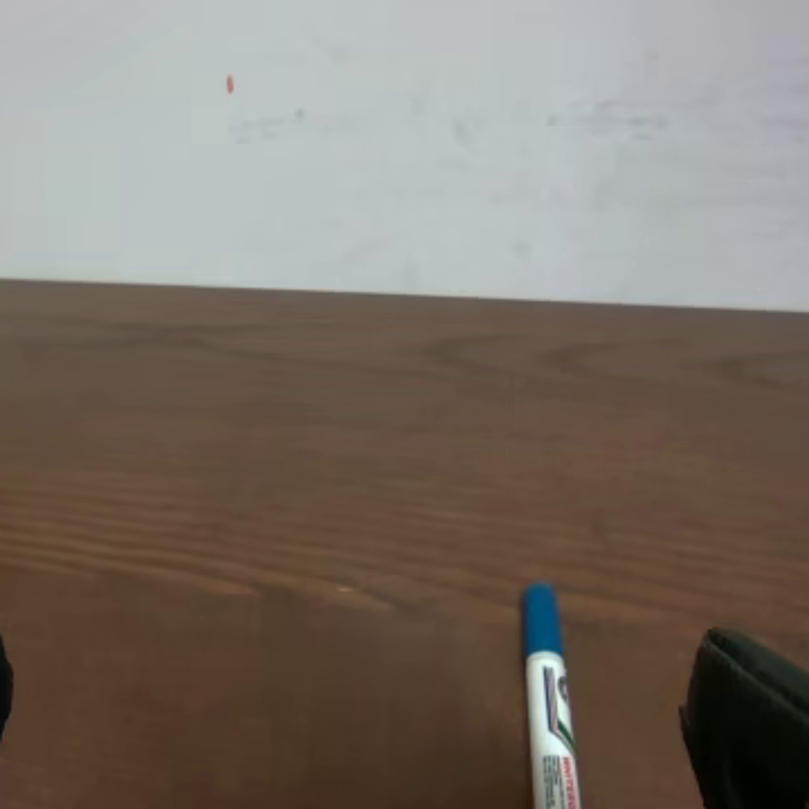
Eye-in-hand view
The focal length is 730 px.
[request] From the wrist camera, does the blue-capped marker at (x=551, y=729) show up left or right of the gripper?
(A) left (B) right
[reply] (B)
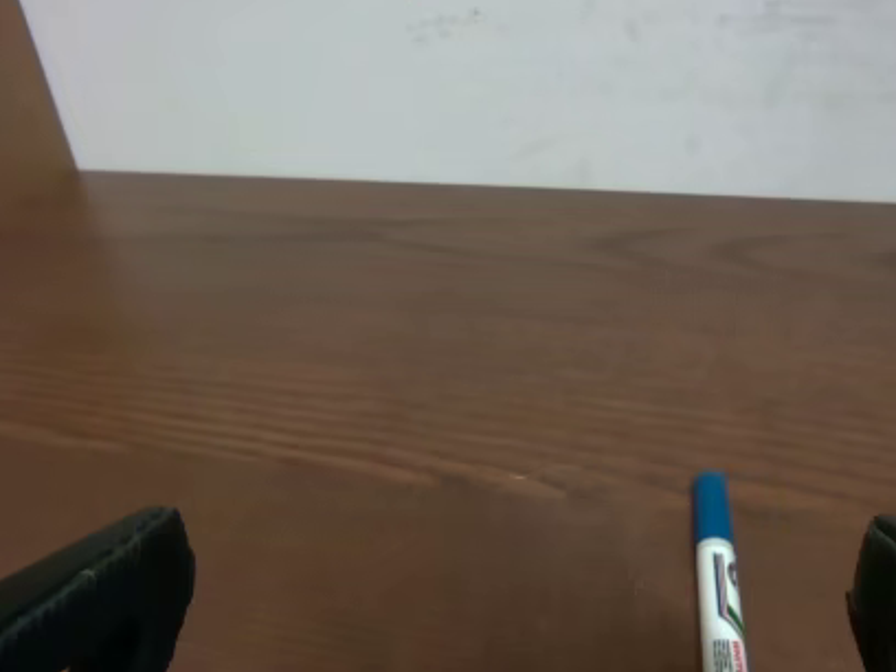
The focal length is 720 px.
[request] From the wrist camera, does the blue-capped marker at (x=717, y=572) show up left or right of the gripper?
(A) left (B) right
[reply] (B)
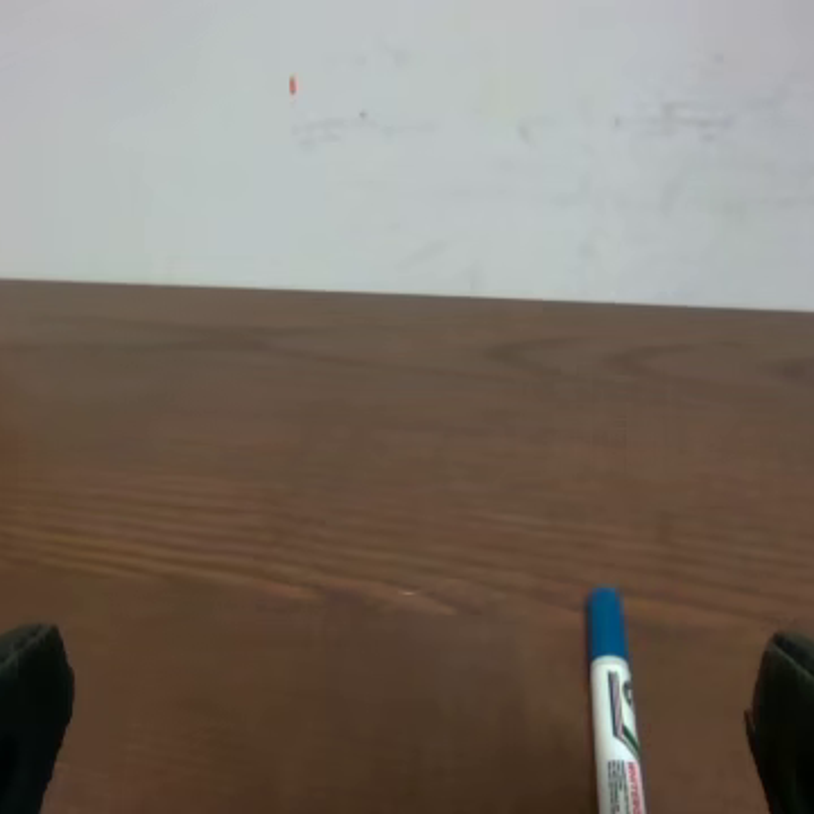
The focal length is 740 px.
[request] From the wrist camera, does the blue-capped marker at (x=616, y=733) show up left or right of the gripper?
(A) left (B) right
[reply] (B)
